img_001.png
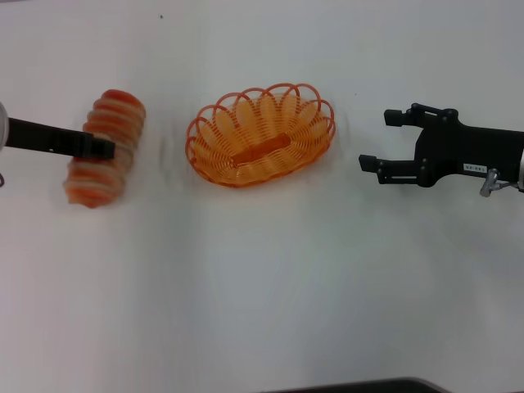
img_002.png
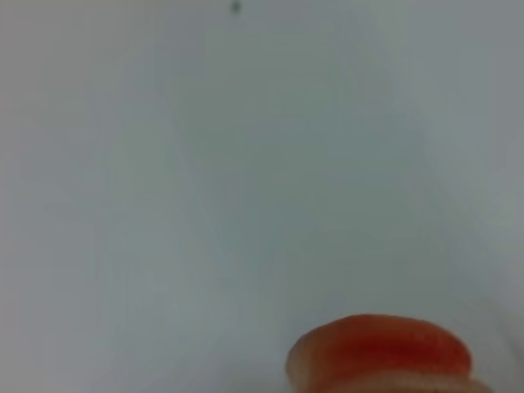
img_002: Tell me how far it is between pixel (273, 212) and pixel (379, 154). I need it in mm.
54 mm or so.
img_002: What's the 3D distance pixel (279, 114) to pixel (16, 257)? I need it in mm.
114 mm or so.
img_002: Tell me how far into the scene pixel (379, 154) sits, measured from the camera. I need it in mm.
That's 299 mm.
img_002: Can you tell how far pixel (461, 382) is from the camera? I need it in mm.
Somewhere near 213 mm.
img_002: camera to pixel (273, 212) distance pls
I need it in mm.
It's roughly 271 mm from the lens.
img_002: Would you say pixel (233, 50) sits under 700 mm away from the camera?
Yes.
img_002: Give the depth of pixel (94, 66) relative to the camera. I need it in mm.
284 mm, roughly.
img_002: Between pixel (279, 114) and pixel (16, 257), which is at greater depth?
I think pixel (279, 114).
